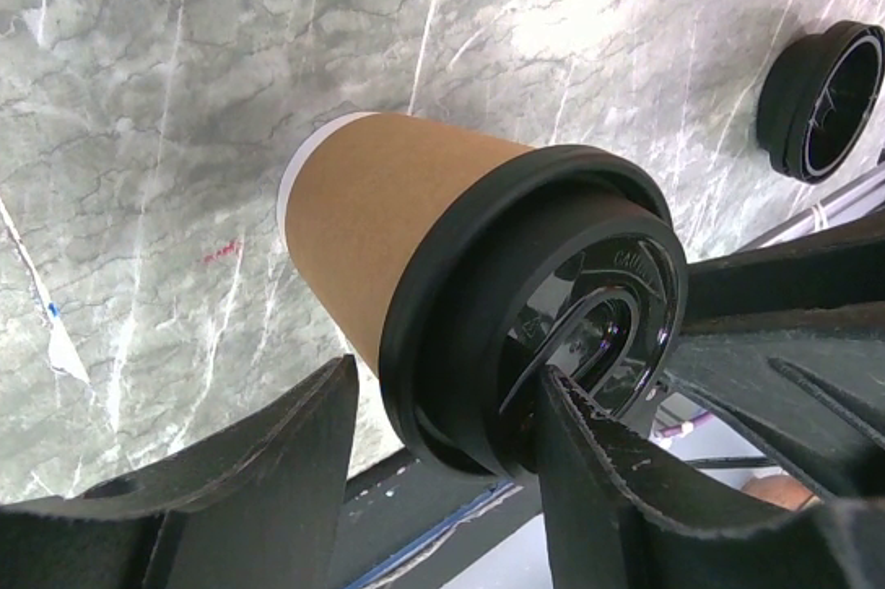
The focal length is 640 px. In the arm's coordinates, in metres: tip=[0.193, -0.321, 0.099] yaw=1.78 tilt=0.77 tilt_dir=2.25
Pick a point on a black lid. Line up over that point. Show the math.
Black lid: pixel (819, 95)
Going straight down, the gripper lands at: (442, 374)
Gap right in the picture: about 0.293 m
Gap up in the picture: about 0.009 m
Picture right, in the arm's axes = (cos(yaw), sin(yaw)) = (cos(1.78), sin(1.78)) = (-0.208, 0.978)
Picture up, in the arm's axes = (-sin(yaw), cos(yaw)) = (-0.978, -0.208)
Move = gap right * picture right + gap up * picture up = 0.293 * (-0.208, 0.978) + 0.009 * (-0.978, -0.208) = (-0.070, 0.285) m
New position = tip + move = (0.193, -0.321) + (-0.070, 0.285) = (0.123, -0.036) m
Length of the move = sqrt((-0.070)^2 + 0.285^2) = 0.293 m
Lined up to begin with (within 0.02 m)? 0.293 >= 0.02, so no
